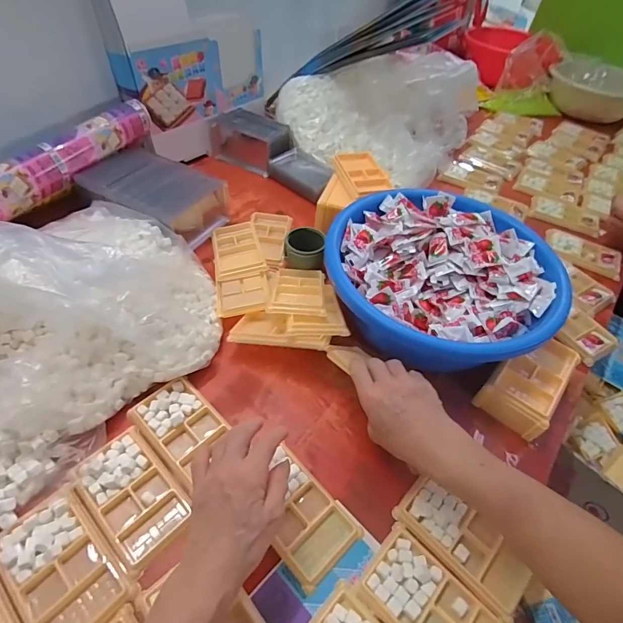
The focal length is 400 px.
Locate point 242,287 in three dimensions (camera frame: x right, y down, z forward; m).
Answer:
(-0.106, -0.037, 0.614)

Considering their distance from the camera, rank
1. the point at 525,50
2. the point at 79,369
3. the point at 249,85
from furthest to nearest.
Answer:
the point at 525,50 → the point at 249,85 → the point at 79,369

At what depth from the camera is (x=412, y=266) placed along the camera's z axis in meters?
0.58

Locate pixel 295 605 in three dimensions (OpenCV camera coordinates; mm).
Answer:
(-15, 277, 374)

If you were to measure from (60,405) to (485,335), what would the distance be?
522 millimetres

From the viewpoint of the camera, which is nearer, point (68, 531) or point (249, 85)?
point (68, 531)

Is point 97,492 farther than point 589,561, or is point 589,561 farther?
point 97,492

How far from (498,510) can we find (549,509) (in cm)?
4.3

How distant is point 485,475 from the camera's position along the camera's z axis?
36.1 centimetres

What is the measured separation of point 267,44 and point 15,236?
3.032 feet

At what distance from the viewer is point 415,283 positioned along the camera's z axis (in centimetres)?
57.3

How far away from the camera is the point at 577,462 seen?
0.62 meters

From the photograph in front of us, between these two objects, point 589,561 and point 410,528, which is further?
point 410,528

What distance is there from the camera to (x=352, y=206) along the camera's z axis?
0.61 m

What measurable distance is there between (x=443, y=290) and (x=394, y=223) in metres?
0.13

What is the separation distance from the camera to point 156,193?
0.67 meters

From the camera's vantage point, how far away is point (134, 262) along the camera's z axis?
1.526 ft

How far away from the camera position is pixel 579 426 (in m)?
0.67

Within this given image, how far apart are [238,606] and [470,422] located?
34.0cm

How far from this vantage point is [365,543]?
412 mm

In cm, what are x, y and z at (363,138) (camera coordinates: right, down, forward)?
(11.3, -37.7, 86.2)

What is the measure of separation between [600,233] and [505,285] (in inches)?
16.94

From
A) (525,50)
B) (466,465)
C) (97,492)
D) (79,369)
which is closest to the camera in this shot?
(466,465)
